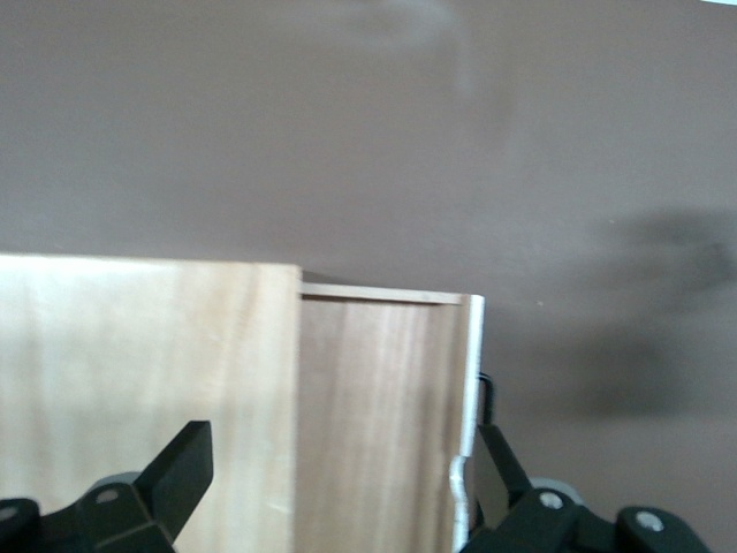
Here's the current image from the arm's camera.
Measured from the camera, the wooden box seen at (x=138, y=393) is 0.324 m away.
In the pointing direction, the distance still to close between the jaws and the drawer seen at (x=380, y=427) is 0.280 m.
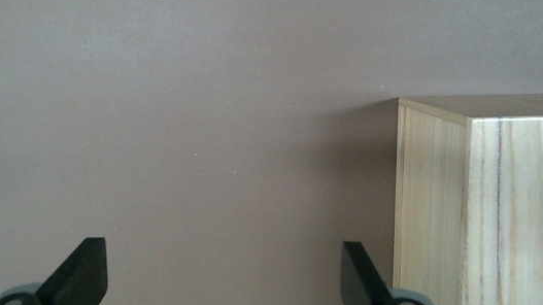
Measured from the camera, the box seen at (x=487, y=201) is 0.403 m away.
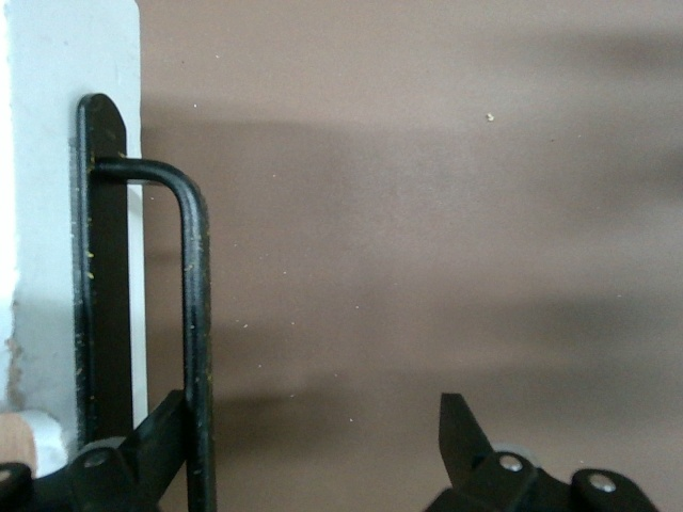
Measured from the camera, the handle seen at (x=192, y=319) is 0.133 m away.
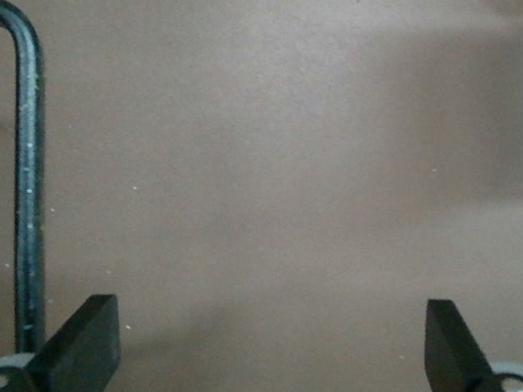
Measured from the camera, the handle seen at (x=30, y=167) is 0.158 m away.
